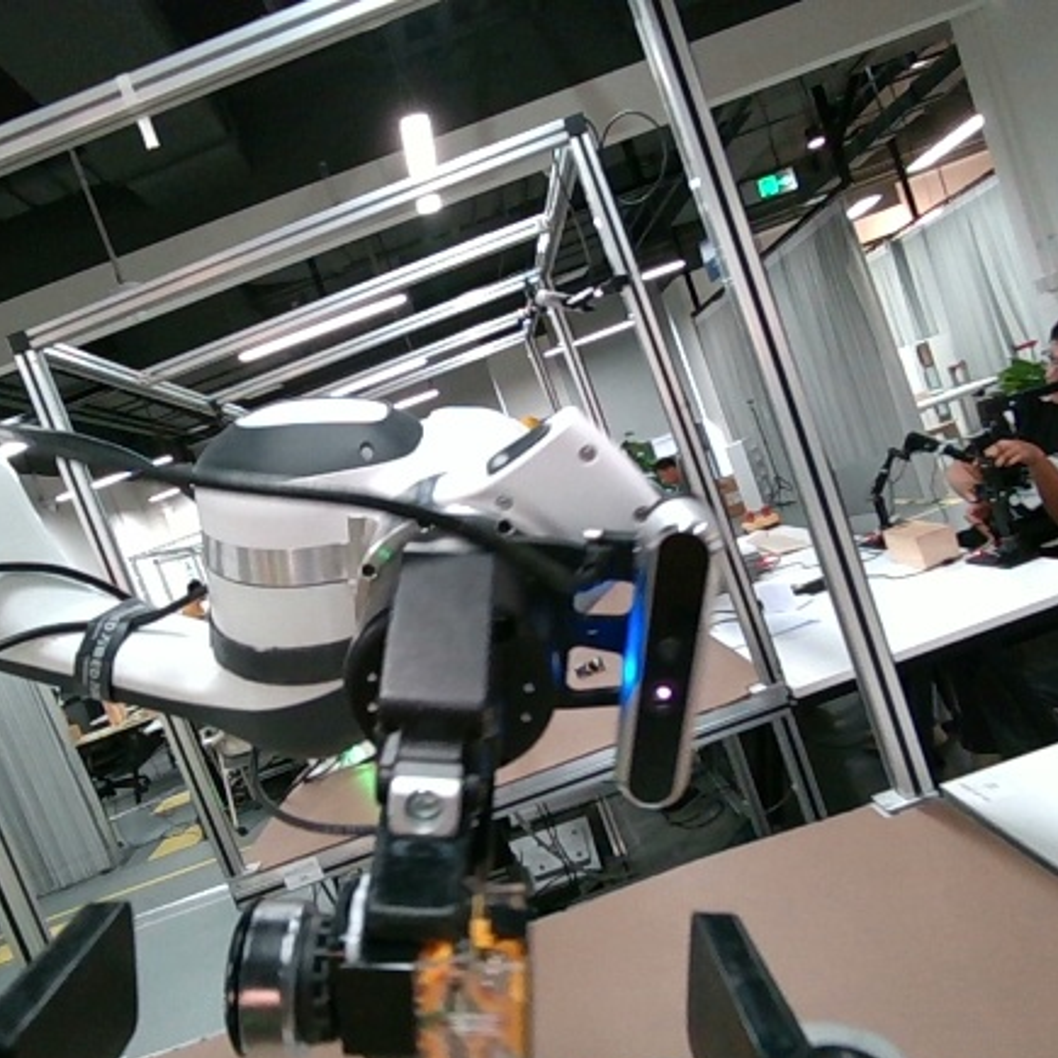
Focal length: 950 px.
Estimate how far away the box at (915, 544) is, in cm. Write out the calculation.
Physical size ≈ 20.1 cm
Opposite edges: (886, 544), (957, 544)
Size in pixels = 957 - 886 = 71 px
Depth = focal length · physical size / size in pixels = 950 · 20.1 / 71 = 268.9 cm
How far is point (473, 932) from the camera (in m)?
0.27
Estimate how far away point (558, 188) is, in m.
2.09
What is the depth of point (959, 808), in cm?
114.2
